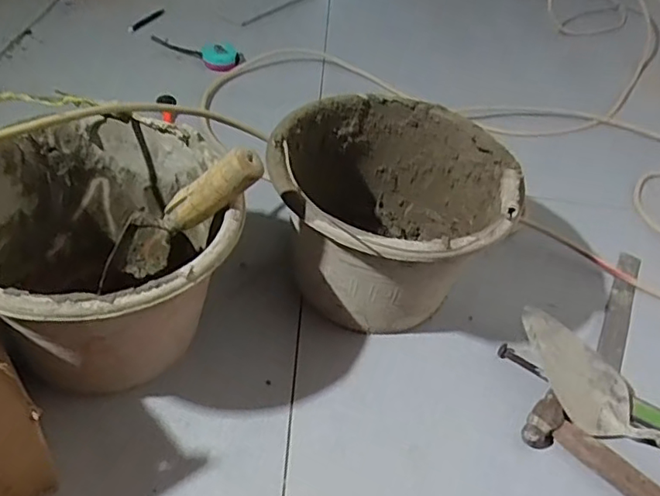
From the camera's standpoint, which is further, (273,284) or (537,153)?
(537,153)

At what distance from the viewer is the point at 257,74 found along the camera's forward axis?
1.147m

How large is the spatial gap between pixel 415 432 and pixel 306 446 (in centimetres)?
11.7

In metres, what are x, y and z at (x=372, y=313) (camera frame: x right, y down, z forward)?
(0.049, 0.076, 0.654)

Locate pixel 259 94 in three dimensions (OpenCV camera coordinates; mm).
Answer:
(-146, -318, 1171)

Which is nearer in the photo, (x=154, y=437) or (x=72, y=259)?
(x=154, y=437)

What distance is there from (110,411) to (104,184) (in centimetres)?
25.6

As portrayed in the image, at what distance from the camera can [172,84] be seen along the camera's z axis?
1.143 m

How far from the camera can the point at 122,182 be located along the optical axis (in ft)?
2.154

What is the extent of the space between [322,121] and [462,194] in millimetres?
200

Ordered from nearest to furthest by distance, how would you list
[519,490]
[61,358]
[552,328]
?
[61,358], [519,490], [552,328]

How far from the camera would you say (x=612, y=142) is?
1137mm

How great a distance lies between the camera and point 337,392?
61.8cm

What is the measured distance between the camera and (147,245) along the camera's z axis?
705 mm

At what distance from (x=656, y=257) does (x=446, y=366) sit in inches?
17.66

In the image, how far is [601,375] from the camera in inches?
25.61

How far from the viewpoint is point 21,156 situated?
594 millimetres

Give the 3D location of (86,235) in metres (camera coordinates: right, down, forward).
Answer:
(-0.291, -0.015, 0.678)

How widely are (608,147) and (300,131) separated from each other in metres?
0.756

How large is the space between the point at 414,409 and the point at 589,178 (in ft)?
2.441

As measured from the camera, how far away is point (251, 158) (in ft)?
1.617

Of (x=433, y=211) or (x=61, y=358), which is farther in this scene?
(x=433, y=211)

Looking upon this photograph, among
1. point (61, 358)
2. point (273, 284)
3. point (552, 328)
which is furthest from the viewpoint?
point (273, 284)
